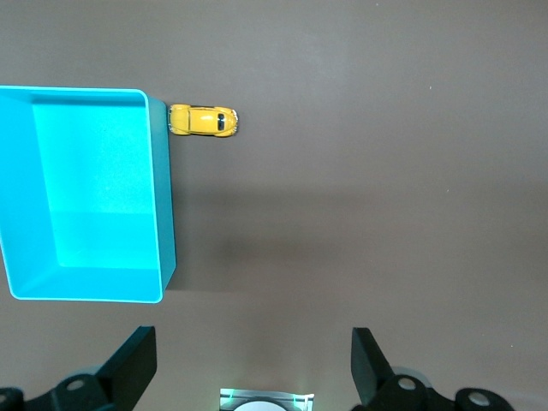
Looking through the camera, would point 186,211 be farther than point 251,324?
No

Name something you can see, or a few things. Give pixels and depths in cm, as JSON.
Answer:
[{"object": "car", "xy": [203, 120], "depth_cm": 51.8}, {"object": "bin", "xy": [163, 196], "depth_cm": 53.2}]

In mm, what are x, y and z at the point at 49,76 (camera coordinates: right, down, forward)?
(-367, -214, 530)

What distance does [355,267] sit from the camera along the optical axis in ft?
2.016

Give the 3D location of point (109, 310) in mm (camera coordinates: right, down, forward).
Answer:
(-329, 199, 647)

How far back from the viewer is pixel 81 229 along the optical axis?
1.966ft

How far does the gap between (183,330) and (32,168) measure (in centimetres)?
39.6

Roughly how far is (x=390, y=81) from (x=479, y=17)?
157 mm

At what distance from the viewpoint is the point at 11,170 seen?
1.663ft

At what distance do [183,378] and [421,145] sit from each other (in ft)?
2.127

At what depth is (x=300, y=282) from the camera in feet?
2.048

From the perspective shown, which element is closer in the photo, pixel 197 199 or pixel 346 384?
pixel 197 199

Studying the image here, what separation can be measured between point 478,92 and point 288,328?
0.534 meters

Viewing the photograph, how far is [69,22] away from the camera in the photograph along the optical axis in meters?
0.508

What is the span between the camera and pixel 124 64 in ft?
1.720

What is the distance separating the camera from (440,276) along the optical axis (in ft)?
2.028

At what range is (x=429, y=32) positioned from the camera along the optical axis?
50.6 centimetres

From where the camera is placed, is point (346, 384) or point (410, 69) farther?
point (346, 384)
